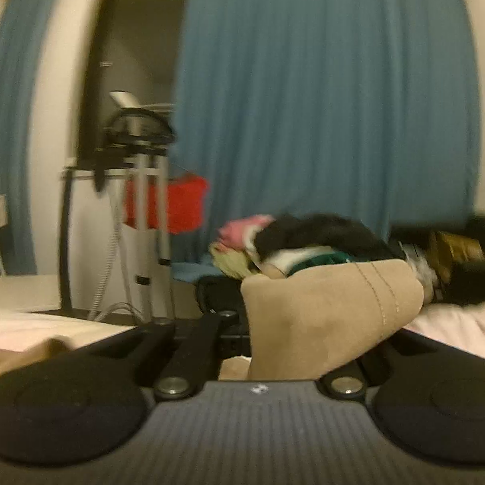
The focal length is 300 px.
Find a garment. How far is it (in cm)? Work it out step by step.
Pixel: (347, 236)
Edge pixels: (254, 237), (377, 237)
Span in the image = 377 - 254 = 123 px
Real span ≈ 45.4 cm
Distance = focal length · real span / span in the image = 300 · 45.4 / 123 = 110.7 cm
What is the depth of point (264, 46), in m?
1.22
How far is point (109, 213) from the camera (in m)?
1.47
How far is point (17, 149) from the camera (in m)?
1.34
